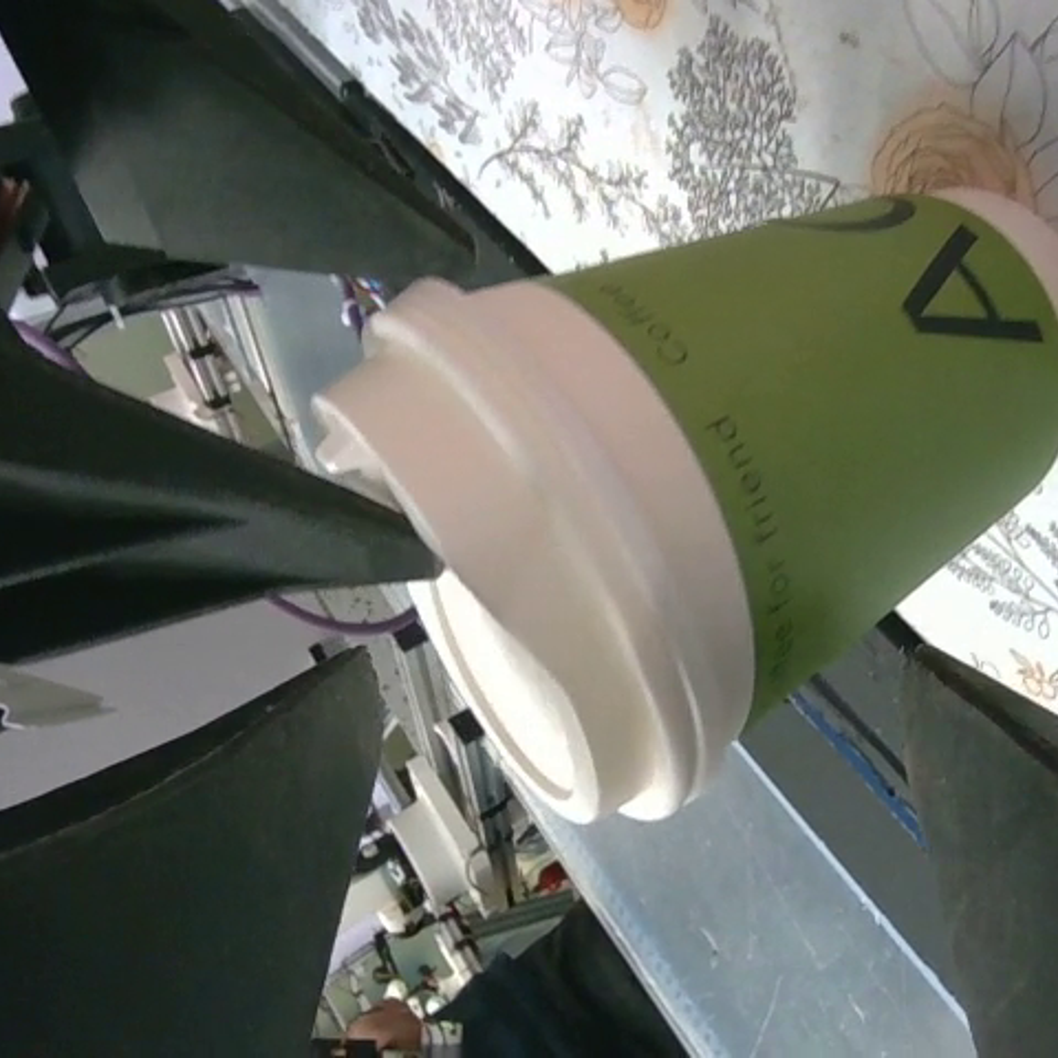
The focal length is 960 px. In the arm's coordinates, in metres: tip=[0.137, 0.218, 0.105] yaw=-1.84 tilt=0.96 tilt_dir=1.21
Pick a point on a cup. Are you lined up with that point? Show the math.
Cup: at (702, 435)
Going straight down, the gripper lands at: (638, 657)
Offset right in the picture ~ 0.003 m
Offset up in the picture ~ 0.042 m
Picture right, in the arm's axes = (cos(yaw), sin(yaw)) = (cos(-1.84), sin(-1.84)) = (-0.266, -0.964)
Picture up, in the arm's axes = (-sin(yaw), cos(yaw)) = (0.964, -0.266)
Move = offset right * picture right + offset up * picture up = 0.003 * (-0.266, -0.964) + 0.042 * (0.964, -0.266) = (0.040, -0.014) m
Goal = tip + move = (0.137, 0.218) + (0.040, -0.014) = (0.177, 0.204) m
Length of the move = sqrt(0.040**2 + (-0.014)**2) = 0.042 m
Lined up (within 0.02 m)? 0.042 >= 0.02, so no
